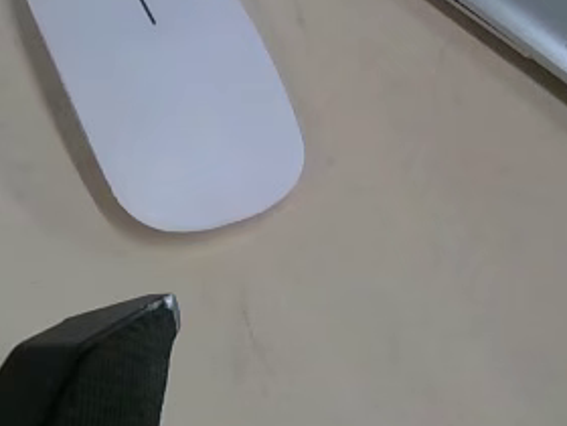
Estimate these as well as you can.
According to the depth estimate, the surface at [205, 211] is 8 inches from the camera.
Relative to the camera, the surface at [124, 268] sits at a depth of 8 inches.
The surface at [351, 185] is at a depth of 9 inches.
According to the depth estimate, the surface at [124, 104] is 9 inches from the camera.
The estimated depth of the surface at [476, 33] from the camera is 10 inches.
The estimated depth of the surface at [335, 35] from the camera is 10 inches.
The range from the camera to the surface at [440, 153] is 9 inches.
